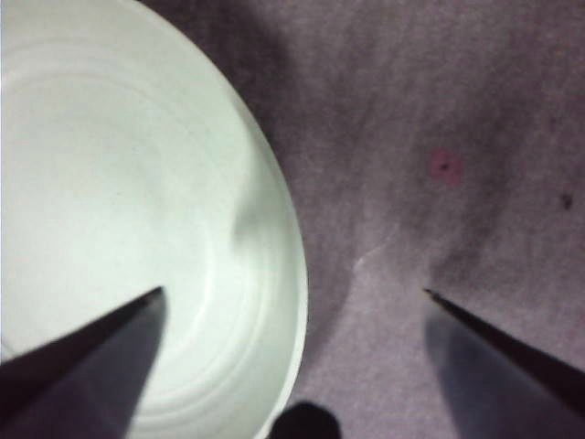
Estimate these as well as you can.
Q: In which direction and by how much should the end effector translate sideways to align with the green plate near (111, 182) (cm)? Use a full sentence.
A: Centering the tool tip on the green plate near (111, 182) calls for a sideways translation of 7.6 centimeters to the left.
Q: How far ahead along the tool axis is the green plate near (111, 182) from the TCP (cm)? Use a full sentence.
A: Only counting the approach direction, the green plate near (111, 182) is forward of the fingertip plane by 4.5 centimeters.
Q: Along the gripper's own up/down axis, how far is the green plate near (111, 182) from the gripper's pointing line (cm)? Use a full sentence.
A: On the wrist cam picture, the green plate near (111, 182) is away from where the fingers aim, vertically, by 2.6 centimeters up.
